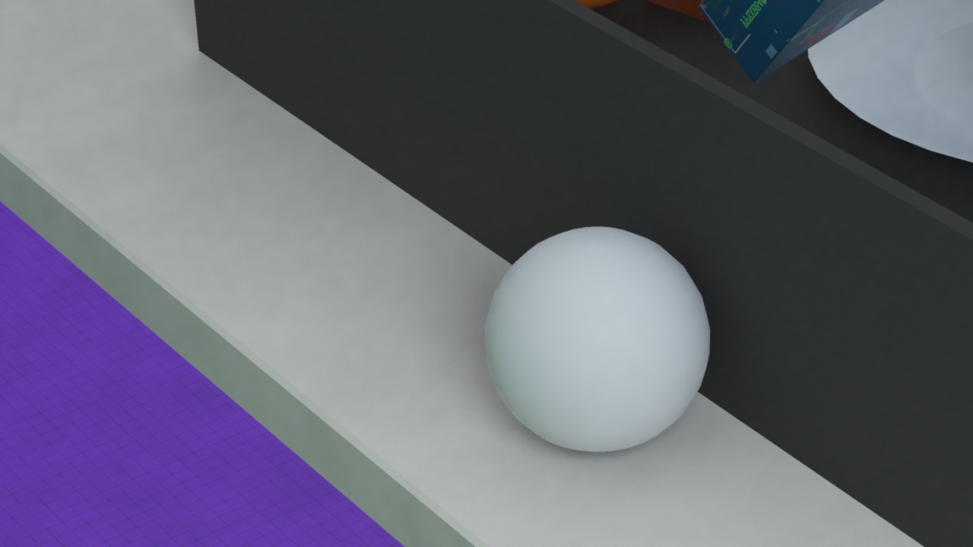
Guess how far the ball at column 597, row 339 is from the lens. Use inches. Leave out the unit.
34.3

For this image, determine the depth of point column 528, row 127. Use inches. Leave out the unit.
38.4

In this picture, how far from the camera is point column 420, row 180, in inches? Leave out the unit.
41.5

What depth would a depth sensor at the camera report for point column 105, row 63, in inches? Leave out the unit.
45.9

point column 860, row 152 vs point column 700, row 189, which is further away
point column 860, row 152

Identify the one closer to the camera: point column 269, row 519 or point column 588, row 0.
point column 588, row 0

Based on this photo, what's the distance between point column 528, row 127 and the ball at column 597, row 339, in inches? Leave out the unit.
5.1

